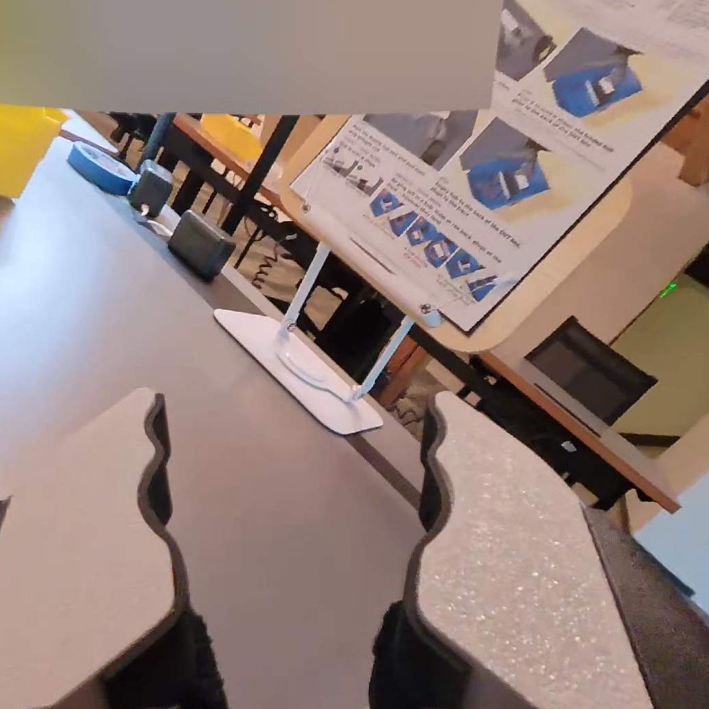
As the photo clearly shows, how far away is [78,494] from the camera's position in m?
0.085

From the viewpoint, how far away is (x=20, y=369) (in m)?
0.348

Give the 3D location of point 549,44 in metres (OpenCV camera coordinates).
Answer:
(0.193, -0.313, 0.646)

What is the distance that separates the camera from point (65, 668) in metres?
0.058

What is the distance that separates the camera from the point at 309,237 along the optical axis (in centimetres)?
212.3

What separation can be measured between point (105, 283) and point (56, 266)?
0.051 metres

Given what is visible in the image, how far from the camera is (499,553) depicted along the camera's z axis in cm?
8.2

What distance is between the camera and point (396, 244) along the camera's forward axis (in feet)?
2.067

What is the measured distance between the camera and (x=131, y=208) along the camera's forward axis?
2.668ft

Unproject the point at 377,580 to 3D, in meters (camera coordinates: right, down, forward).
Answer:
(0.016, 0.176, 0.415)

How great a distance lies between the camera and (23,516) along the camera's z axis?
0.079 m

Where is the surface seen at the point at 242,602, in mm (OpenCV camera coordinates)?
(-67, 145, 303)

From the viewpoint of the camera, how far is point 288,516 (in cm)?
40.8
